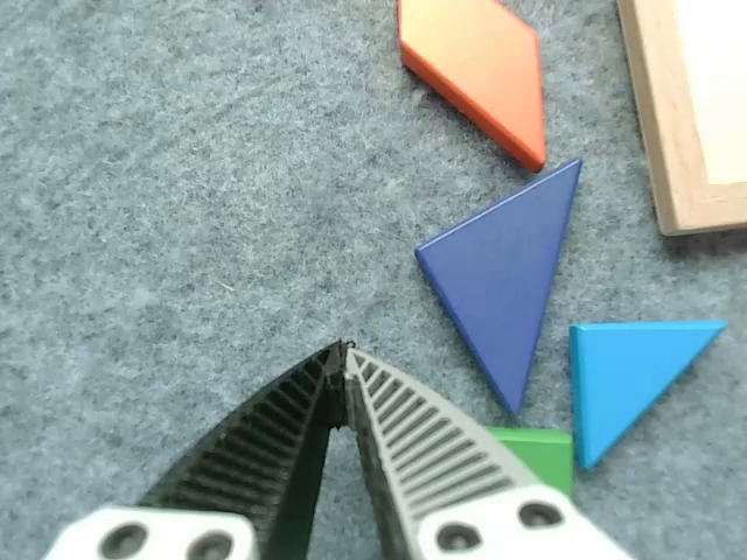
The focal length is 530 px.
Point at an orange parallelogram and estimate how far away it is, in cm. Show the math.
Position in the image: (470, 49)
Edge pixels: (453, 104), (523, 22)
Apparent size = √((523 - 453)² + (104 - 22)²) = 108 px
Real size ≈ 2.6 cm
Distance = focal length × real size / apparent size = 530 × 2.6 / 108 = 12.8 cm
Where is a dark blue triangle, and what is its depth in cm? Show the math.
Position in the image: (488, 267)
Edge pixels: (416, 253), (550, 287)
Apparent size = √((550 - 416)² + (287 - 253)²) = 138 px
Real size ≈ 3.3 cm
Distance = focal length × real size / apparent size = 530 × 3.3 / 138 = 12.7 cm
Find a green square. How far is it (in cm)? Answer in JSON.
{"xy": [545, 449], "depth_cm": 12.2}
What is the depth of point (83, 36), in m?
0.153
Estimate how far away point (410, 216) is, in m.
0.140
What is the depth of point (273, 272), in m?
0.141
